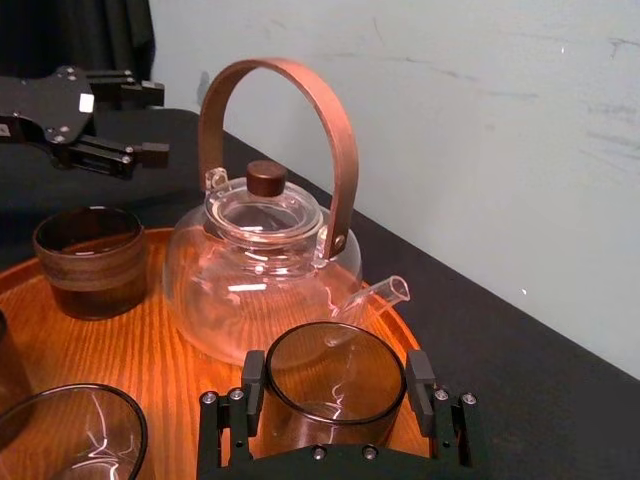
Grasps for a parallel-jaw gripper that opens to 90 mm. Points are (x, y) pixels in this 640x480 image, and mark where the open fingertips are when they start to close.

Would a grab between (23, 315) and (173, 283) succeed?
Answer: No

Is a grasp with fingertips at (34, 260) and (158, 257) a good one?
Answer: Yes

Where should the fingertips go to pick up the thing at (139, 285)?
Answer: [[23, 274], [160, 250]]

